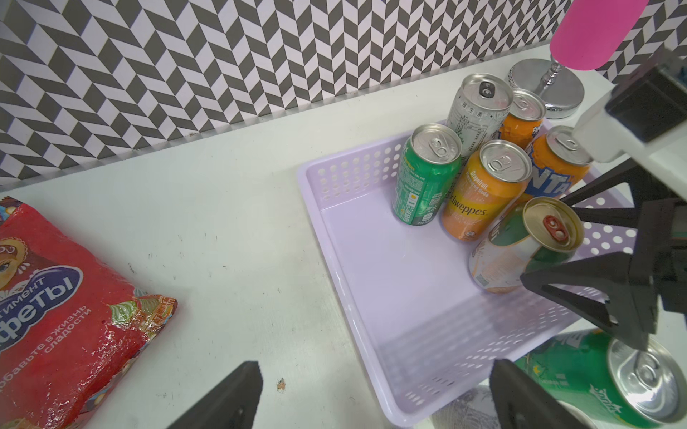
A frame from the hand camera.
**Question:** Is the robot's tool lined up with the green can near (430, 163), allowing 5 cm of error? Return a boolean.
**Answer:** false

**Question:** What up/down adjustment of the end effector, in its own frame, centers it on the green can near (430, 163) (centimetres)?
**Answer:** 3.4 cm up

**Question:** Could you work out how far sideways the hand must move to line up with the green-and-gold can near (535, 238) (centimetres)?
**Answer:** 15.0 cm to the right

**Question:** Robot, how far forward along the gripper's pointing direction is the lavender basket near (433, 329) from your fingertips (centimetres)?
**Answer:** approx. 14.2 cm

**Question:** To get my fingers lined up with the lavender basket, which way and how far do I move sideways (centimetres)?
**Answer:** 8.0 cm to the right

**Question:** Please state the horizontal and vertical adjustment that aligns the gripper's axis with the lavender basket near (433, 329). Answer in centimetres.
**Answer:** 8.0 cm to the right and 13.8 cm down

